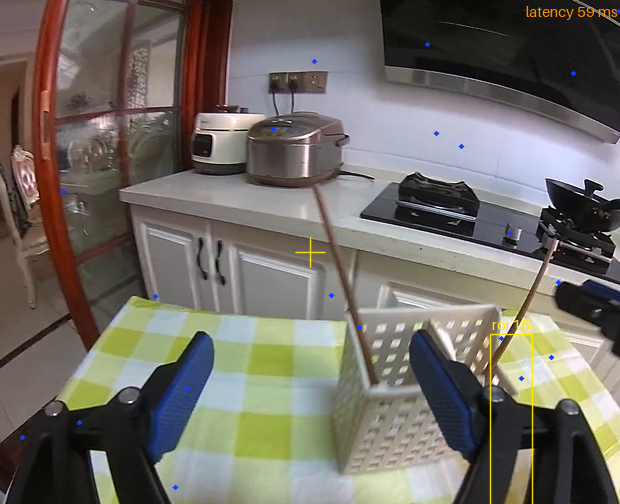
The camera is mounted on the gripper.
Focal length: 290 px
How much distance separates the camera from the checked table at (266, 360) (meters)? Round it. about 0.36 m
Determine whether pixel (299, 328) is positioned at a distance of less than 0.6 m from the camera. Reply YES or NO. YES
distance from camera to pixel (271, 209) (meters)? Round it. about 0.64 m
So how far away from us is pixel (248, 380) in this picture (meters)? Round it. about 0.32 m
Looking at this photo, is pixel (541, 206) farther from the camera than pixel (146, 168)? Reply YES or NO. NO
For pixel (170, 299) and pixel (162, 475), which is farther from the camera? pixel (170, 299)
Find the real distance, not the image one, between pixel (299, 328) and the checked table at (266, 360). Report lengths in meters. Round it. about 0.08 m
